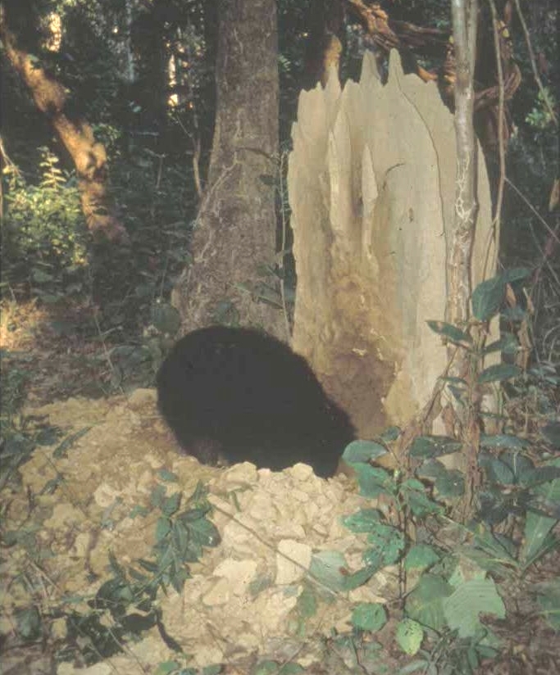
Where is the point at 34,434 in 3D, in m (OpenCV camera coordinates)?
(-1.01, 0.40, 2.99)

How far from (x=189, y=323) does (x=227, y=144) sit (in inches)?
33.7

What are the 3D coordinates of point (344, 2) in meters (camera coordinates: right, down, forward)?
(0.32, -1.65, 3.57)

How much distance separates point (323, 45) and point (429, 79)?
1.72m

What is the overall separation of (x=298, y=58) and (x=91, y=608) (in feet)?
16.7

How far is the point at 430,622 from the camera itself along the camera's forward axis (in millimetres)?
2072

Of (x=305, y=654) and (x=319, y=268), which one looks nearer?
(x=305, y=654)

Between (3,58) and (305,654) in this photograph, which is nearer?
(305,654)

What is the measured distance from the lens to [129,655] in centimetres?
212

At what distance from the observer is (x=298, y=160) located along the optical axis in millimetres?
2797

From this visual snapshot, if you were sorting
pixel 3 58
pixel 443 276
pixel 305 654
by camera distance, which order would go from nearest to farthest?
pixel 305 654, pixel 443 276, pixel 3 58

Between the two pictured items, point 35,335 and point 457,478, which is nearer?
point 457,478

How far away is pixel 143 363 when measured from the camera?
3643mm

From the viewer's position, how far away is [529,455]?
95.3 inches

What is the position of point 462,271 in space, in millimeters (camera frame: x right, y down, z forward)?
(593, -215, 2363)

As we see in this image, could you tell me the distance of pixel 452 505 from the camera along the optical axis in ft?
7.68

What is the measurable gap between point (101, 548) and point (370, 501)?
0.95 metres

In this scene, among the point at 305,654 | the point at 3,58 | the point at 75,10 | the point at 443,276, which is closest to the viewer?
the point at 305,654

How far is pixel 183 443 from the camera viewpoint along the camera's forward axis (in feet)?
10.1

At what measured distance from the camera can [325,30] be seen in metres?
4.64

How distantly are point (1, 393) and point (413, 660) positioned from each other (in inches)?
98.3

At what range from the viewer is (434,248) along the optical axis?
2.49m

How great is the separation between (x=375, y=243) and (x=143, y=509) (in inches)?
50.3
